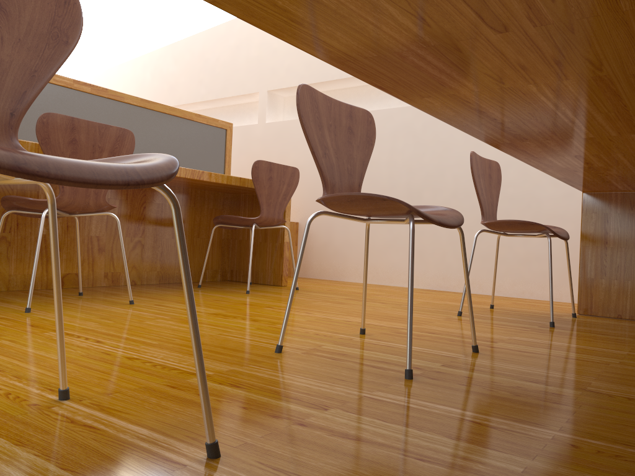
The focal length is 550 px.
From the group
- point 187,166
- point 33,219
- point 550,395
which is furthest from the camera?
point 187,166

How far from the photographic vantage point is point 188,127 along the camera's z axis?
10.8 ft

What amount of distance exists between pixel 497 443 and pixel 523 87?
57cm

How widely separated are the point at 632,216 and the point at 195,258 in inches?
90.8

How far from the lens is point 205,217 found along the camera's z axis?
11.0 ft

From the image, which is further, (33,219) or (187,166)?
(187,166)

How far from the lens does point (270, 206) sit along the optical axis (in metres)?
2.93

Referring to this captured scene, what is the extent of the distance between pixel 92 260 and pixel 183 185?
64 cm

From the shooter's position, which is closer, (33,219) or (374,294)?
(33,219)

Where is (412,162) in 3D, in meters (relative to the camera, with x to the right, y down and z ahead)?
(0.63, -0.50, 3.65)

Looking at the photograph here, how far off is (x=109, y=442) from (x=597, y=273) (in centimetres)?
230

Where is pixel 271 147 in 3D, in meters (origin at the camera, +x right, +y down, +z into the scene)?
(-0.36, -0.72, 4.37)

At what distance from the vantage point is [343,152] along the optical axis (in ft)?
5.10

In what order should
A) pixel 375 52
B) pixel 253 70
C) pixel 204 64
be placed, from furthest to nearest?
1. pixel 204 64
2. pixel 253 70
3. pixel 375 52

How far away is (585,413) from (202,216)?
8.79 feet

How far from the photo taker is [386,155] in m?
3.76

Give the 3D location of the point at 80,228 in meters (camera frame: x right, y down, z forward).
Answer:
(-1.16, -0.05, 2.70)

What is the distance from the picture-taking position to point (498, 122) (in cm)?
119

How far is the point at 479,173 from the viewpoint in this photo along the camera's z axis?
2.36 meters

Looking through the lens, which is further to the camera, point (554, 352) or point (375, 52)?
point (554, 352)

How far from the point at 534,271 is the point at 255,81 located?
265cm

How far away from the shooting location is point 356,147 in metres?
1.61

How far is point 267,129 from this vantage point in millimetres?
4401
